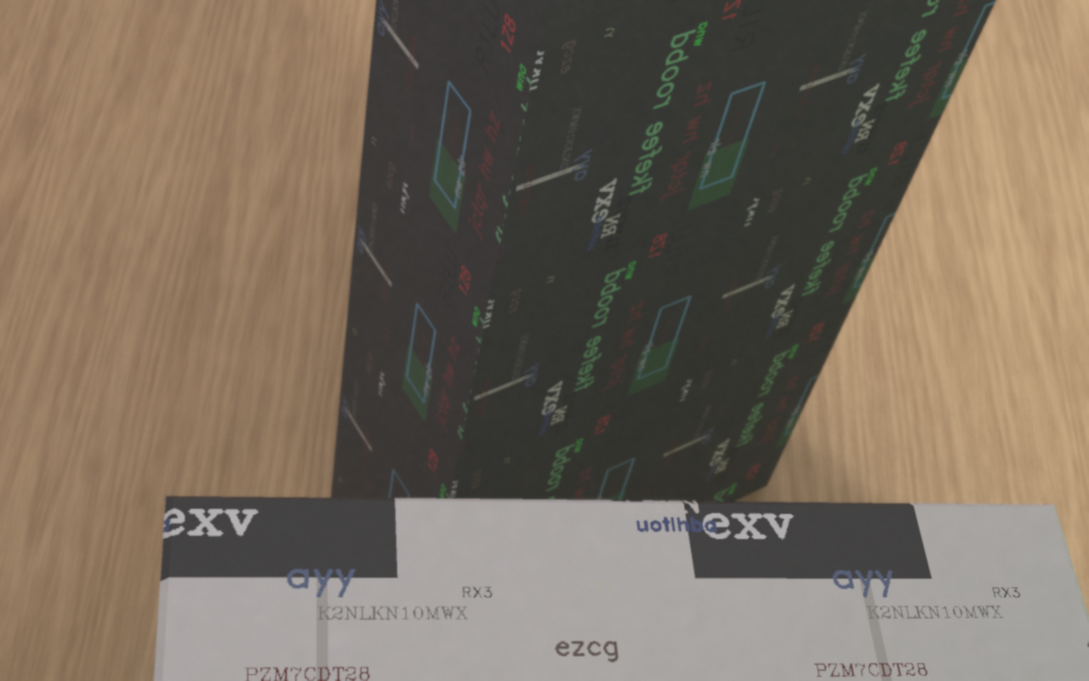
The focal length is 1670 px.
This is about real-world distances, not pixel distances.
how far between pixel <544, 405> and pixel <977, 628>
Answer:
13 cm
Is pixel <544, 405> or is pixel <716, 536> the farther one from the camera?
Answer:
Pixel <544, 405>
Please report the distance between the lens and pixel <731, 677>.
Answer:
16 cm
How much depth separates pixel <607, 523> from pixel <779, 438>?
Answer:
19 cm
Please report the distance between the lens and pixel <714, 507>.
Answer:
17 cm
